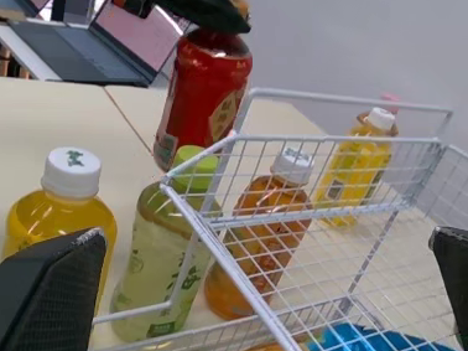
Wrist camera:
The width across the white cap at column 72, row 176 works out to 3 cm.
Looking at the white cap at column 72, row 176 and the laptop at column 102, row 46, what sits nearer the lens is the white cap.
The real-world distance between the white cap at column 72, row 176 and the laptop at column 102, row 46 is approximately 105 cm.
